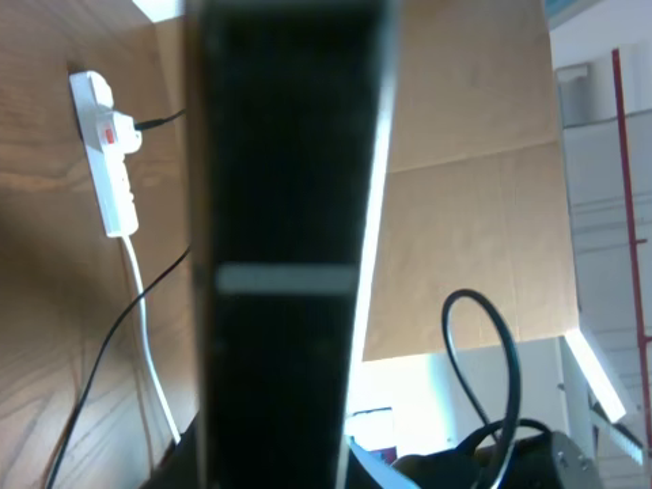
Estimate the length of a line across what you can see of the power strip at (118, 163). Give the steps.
Actual size ≈ 20.6 cm
Edge pixels: (96, 72), (135, 231)
Size in the image = √((135 − 96)² + (231 − 72)²) = 164 px
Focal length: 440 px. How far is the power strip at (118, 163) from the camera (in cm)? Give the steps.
Distance = focal length × actual size / size in the image = 440 × 20.6 / 164 = 55.3 cm
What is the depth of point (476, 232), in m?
0.915
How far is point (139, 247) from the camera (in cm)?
67.0
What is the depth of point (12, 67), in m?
0.432
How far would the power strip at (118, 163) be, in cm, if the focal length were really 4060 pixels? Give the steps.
Distance = focal length × actual size / size in the image = 4060 × 20.6 / 164 = 510.0 cm
